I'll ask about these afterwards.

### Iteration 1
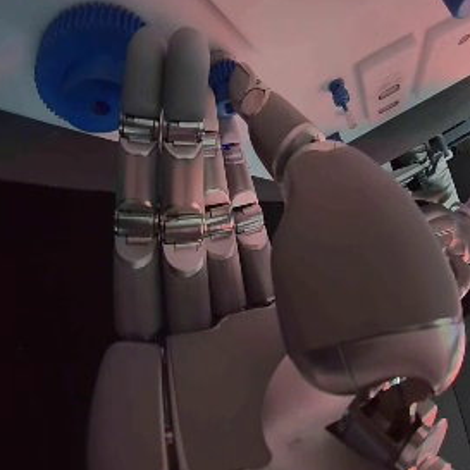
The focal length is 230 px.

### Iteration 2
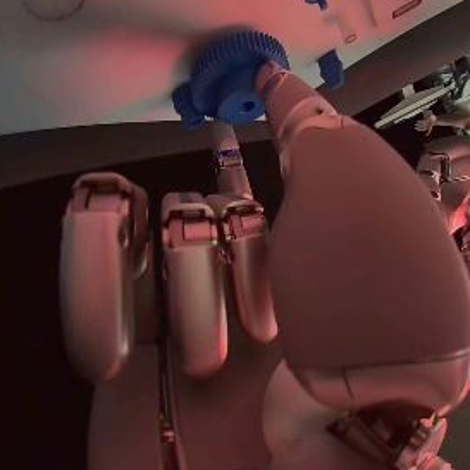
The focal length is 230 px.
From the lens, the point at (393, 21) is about 11.1 cm away.
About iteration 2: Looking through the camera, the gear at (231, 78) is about 11.2 cm away.
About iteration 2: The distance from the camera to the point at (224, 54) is 10.3 cm.
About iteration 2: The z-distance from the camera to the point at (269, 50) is 10.5 cm.
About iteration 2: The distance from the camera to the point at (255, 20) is 9.9 cm.
